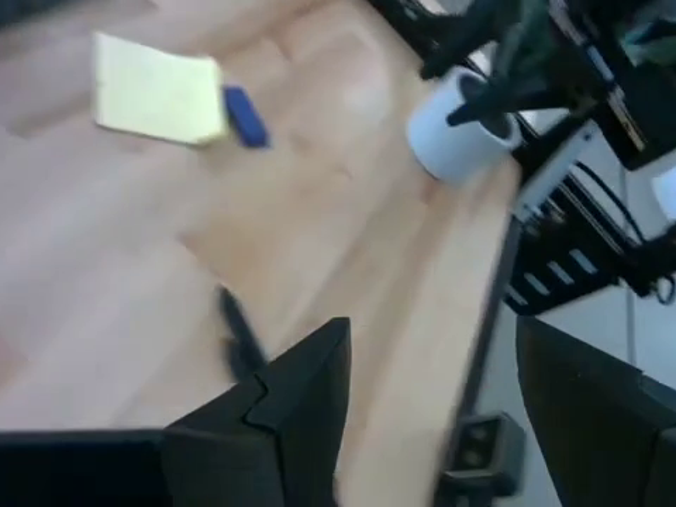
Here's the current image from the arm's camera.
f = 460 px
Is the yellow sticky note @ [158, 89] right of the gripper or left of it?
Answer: Left.
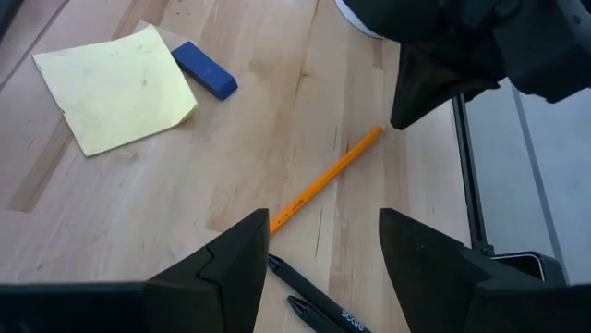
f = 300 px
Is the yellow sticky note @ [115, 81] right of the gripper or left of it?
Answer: Left.
